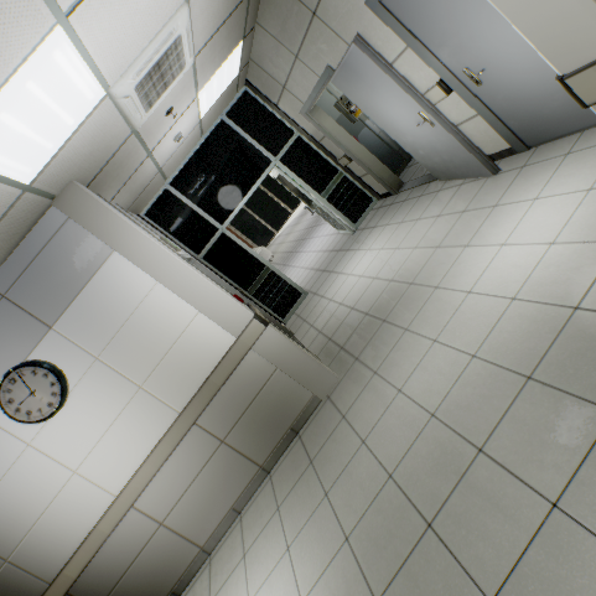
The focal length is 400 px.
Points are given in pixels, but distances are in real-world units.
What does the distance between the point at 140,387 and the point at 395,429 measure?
2453 mm

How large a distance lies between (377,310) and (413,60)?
2668mm

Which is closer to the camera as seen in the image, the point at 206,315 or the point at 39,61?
the point at 39,61

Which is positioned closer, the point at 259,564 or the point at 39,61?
the point at 39,61

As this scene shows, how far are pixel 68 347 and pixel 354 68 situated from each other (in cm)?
410

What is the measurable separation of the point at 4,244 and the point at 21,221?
26 cm

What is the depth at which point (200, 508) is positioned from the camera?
13.8 ft

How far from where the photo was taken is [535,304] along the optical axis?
265 cm

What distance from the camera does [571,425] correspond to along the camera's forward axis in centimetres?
199

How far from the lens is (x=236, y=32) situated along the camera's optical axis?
4.63 metres

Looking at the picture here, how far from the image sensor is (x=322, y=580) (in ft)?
8.96

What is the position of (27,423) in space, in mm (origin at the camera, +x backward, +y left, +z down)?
(-3690, 2484, 1135)

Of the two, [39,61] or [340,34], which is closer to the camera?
[39,61]

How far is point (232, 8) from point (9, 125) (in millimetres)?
2849

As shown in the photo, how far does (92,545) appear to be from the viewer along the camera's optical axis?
3.97 meters

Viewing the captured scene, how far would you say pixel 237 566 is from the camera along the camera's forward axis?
369 cm

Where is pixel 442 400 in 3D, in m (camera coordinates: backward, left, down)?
(-2.82, -1.00, 0.70)

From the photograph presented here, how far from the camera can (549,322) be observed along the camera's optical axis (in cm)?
246

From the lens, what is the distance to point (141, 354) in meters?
3.92

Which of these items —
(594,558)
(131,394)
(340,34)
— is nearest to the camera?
(594,558)

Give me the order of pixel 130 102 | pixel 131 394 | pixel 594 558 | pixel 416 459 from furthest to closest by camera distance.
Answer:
pixel 131 394
pixel 130 102
pixel 416 459
pixel 594 558

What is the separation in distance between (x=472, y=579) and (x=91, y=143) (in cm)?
403

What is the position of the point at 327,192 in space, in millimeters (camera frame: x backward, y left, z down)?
(-7460, -563, -2033)
